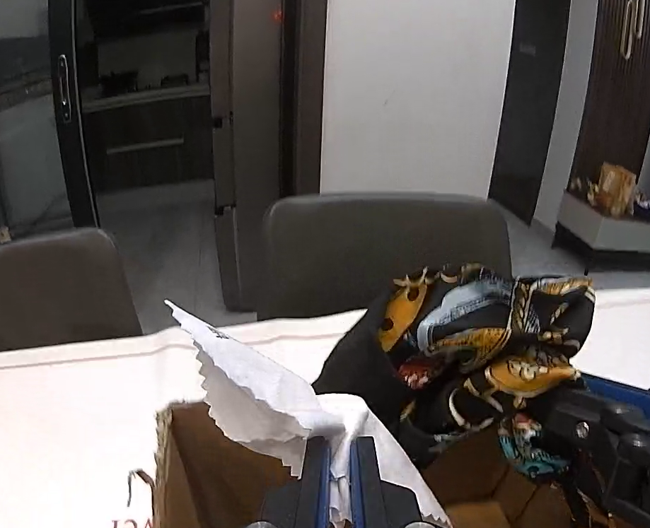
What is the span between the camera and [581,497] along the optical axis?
11.6 centimetres

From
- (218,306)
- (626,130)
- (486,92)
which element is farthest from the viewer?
(626,130)

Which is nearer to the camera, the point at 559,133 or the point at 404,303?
the point at 404,303

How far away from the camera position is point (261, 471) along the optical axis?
228mm

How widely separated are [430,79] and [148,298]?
1.499 m

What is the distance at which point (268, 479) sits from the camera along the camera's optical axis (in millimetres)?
232

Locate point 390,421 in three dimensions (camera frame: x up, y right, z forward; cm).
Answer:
(-5.7, 2.4, 14.9)

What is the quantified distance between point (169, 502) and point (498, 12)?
147.1 cm

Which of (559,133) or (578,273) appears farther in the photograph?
(559,133)

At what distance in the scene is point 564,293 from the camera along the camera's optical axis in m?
0.135

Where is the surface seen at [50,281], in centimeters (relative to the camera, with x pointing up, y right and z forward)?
(-0.8, -35.3, 48.1)

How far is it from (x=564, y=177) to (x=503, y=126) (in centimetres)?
93.1

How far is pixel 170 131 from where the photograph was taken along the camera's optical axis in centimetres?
294.5

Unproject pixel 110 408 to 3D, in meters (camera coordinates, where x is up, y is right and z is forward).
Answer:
(-0.138, -0.220, 0.386)

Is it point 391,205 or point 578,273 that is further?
point 578,273

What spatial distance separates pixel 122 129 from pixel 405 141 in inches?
94.48

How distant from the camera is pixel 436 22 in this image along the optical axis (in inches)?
44.61

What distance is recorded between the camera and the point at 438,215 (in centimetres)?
60.8

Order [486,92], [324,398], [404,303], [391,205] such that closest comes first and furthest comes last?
[324,398], [404,303], [391,205], [486,92]

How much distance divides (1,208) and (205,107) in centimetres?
196.0

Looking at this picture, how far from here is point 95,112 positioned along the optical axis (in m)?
2.758

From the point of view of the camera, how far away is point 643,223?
2108mm

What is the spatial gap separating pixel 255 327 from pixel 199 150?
2.832 m
